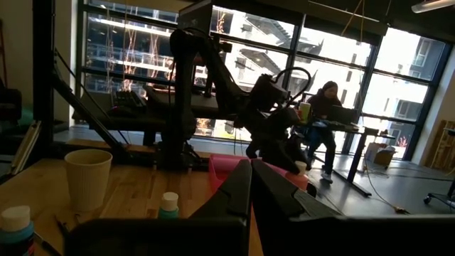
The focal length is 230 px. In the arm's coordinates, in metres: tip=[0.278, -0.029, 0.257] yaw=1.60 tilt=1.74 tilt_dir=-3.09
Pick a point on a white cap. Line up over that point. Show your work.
White cap: at (16, 214)
Where the gripper would land: below the image
Error right in the image ≈ -0.256 m
Error up in the image ≈ 0.161 m
Image right, in the arm's axes = (cos(yaw), sin(yaw)) = (cos(1.60), sin(1.60)) = (-0.029, 1.000)
Image up, in the arm's axes = (-sin(yaw), cos(yaw)) = (-1.000, -0.029)
Move = error right × image right + error up × image up = -0.256 × (-0.029, 1.000) + 0.161 × (-1.000, -0.029) = (-0.154, -0.261) m
Target = tip + move = (0.278, -0.029) + (-0.154, -0.261) = (0.124, -0.290) m
Distance to move = √((-0.154)² + (-0.261)²) = 0.303 m
Lined up already (within 0.02 m)? 0.303 ≥ 0.02, so no
